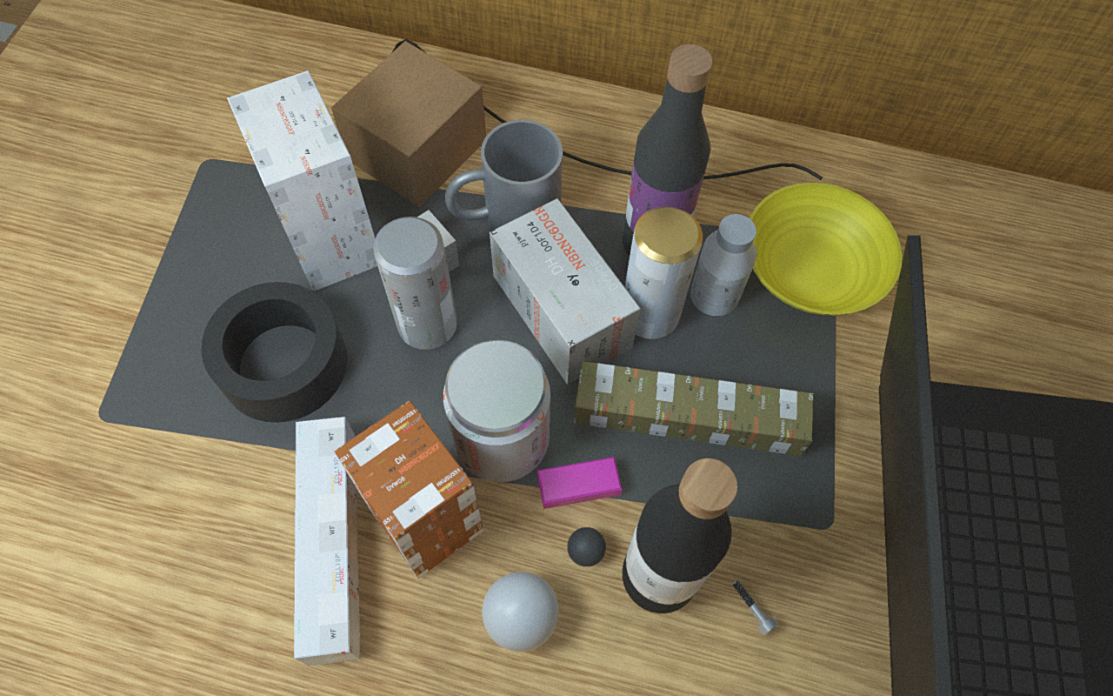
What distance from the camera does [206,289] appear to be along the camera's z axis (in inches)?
31.67

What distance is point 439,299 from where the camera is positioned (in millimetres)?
714

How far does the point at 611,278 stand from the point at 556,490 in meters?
0.179

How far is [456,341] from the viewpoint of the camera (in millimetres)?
785

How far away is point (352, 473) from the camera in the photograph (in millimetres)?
598

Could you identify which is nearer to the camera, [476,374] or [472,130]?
[476,374]

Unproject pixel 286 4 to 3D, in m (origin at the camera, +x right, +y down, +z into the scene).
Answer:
(-0.379, -0.482, 1.241)

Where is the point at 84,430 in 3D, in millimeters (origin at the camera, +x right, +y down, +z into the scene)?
(-397, 69, 743)

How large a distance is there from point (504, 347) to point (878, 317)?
363 millimetres

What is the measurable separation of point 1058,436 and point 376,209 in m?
0.638

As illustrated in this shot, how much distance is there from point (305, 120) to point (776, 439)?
453 millimetres

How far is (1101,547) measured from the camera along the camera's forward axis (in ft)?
2.295

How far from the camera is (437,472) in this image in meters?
0.599

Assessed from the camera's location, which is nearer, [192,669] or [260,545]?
[192,669]

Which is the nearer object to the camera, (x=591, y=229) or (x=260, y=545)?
(x=260, y=545)

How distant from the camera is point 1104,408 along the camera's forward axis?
0.753 meters

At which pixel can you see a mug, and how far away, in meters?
(513, 161), 0.818 meters

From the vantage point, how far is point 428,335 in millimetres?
752

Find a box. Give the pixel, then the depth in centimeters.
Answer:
[695,408], 71.9 centimeters
